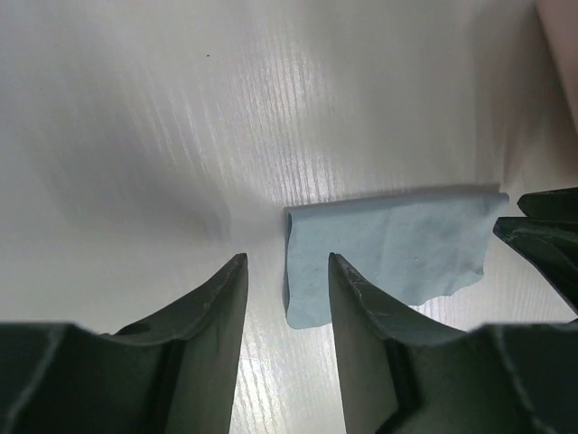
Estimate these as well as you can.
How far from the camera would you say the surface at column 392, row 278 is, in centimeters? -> 19.9 cm
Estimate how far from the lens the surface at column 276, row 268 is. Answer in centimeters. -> 16.7 cm
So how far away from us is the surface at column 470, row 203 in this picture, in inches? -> 7.9 in
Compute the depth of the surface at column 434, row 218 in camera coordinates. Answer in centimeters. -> 19.5 cm
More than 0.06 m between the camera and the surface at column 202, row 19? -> yes
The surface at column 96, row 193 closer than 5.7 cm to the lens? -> no
